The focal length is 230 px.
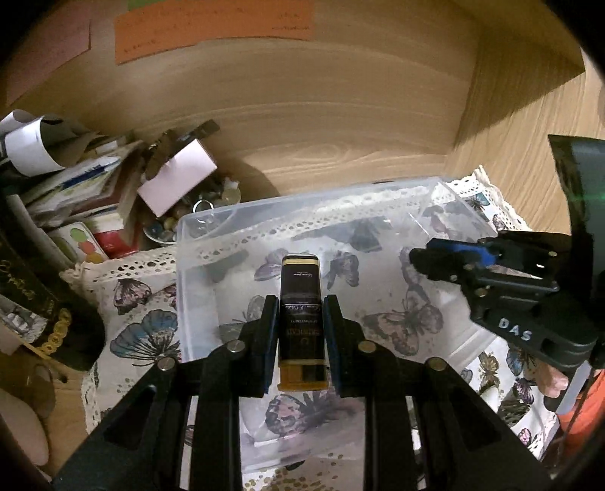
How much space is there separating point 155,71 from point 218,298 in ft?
0.764

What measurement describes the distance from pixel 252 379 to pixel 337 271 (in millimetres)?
163

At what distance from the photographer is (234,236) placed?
211 mm

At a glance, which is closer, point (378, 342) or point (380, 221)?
point (378, 342)

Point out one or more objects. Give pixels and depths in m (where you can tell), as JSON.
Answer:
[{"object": "small pink box", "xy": [176, 181], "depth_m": 0.173}, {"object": "wooden shelf alcove", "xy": [340, 125], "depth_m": 0.273}, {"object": "clear plastic bin", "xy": [212, 221]}]

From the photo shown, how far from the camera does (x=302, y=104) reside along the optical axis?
236mm

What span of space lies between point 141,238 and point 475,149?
1.674 ft

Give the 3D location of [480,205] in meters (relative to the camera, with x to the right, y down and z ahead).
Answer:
(0.308, -0.067, 0.313)

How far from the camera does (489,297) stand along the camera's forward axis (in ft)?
0.293

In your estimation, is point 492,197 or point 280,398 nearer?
point 280,398

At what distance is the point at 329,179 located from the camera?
1.081 ft

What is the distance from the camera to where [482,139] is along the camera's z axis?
29.0cm

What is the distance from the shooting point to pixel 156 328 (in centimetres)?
15.5

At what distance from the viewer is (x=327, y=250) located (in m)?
0.236

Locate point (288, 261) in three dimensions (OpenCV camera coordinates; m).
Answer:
(-0.008, 0.010, 0.135)

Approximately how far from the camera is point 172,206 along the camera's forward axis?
0.183 meters

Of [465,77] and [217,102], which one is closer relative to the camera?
[217,102]

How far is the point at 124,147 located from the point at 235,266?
0.499ft
